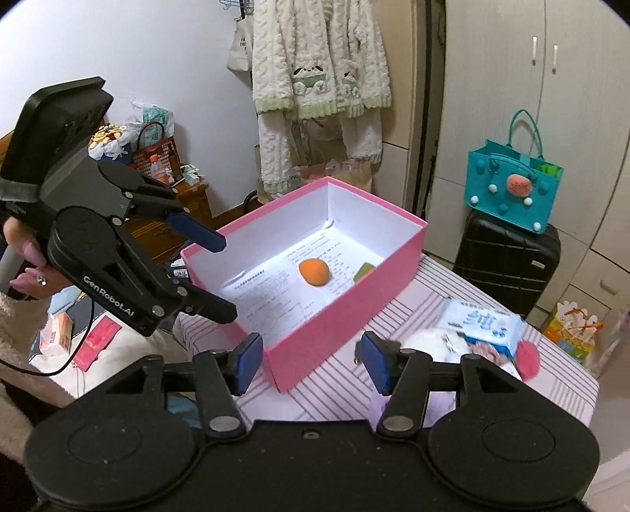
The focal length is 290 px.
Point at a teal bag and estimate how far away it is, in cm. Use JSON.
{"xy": [510, 185], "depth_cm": 66.3}
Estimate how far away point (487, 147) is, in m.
0.75
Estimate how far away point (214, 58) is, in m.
1.09
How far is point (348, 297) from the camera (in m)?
0.31
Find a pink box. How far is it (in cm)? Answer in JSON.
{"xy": [331, 221], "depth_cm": 54.3}
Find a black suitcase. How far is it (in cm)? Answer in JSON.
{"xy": [508, 262], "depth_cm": 78.3}
